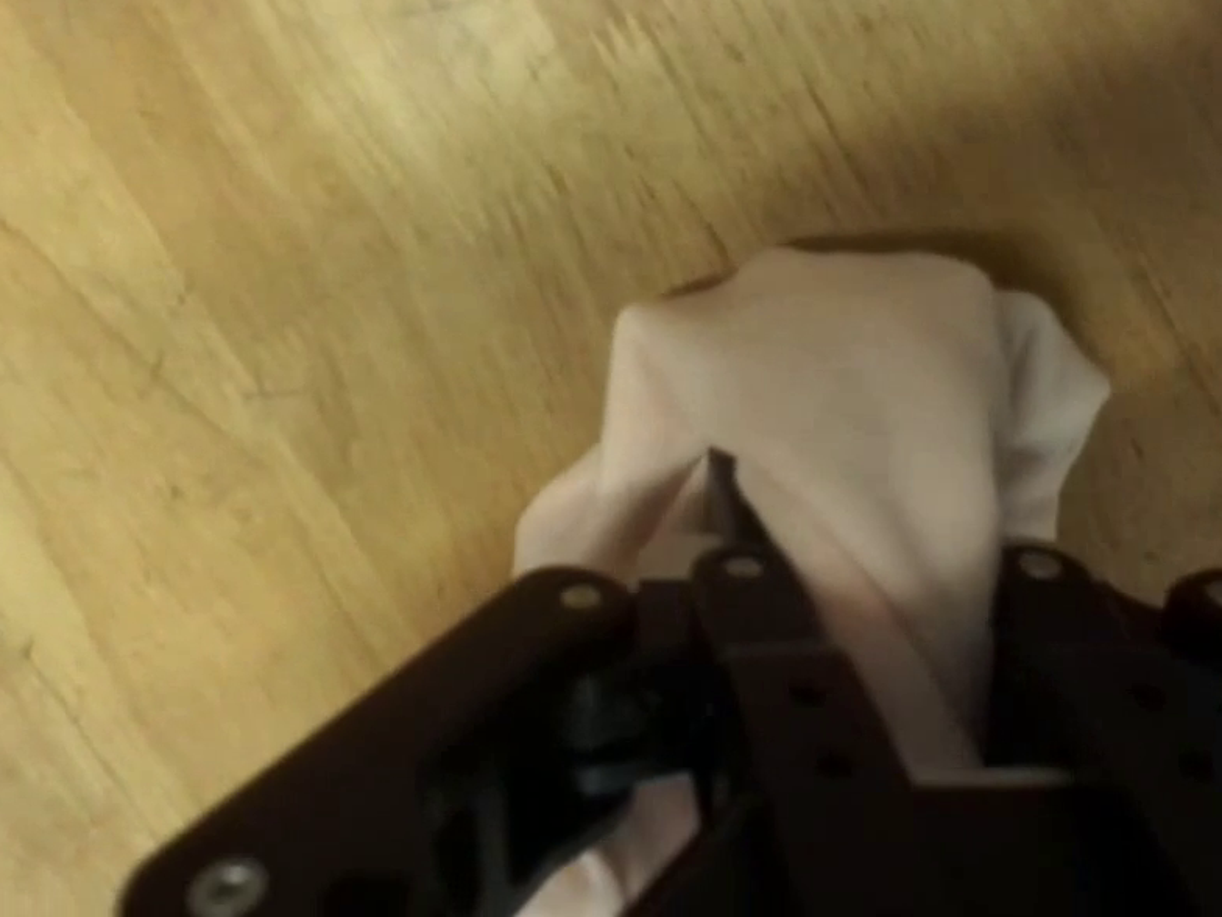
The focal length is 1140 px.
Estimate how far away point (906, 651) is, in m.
0.12
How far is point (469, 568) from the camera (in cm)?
20.3
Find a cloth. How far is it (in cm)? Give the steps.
Position in the image: (895, 389)
Edges: (610, 363), (998, 549)
Apparent size = sqrt((998 - 610)**2 + (549 - 363)**2) = 430 px
True size ~ 5.6 cm
Depth = focal length * true size / apparent size = 1140 * 5.6 / 430 = 14.8 cm
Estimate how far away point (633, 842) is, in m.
0.14
